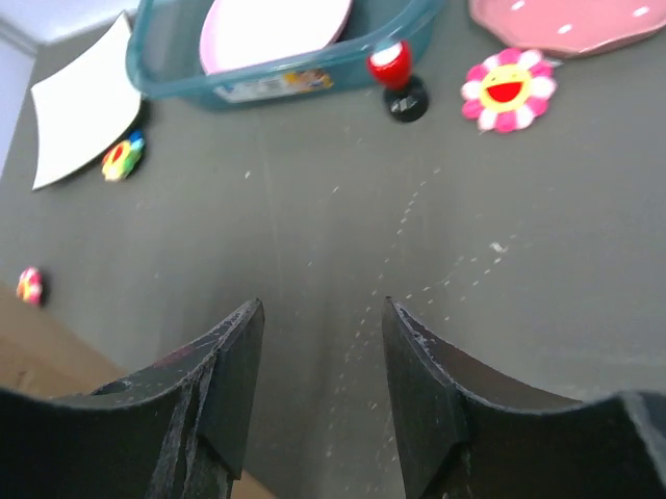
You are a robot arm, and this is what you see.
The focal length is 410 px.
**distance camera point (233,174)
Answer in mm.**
461

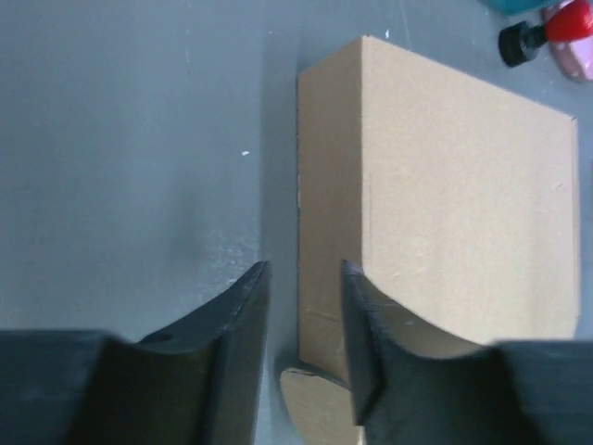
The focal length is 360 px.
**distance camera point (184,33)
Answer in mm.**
192

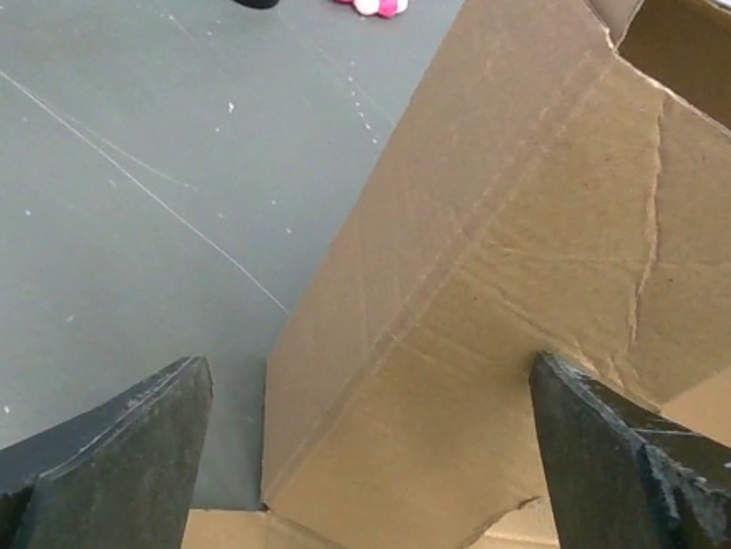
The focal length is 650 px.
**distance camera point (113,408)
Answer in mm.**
108

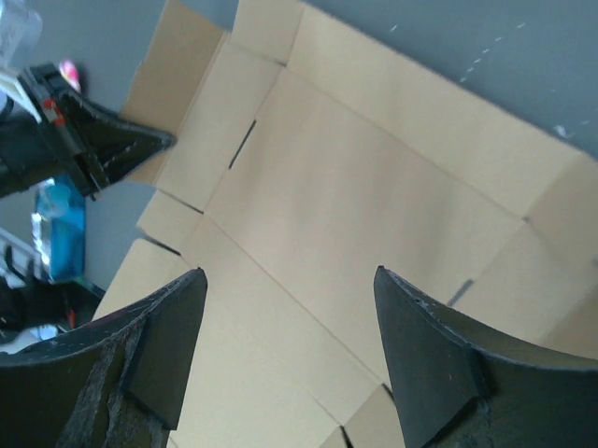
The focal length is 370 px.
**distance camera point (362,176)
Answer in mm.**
332

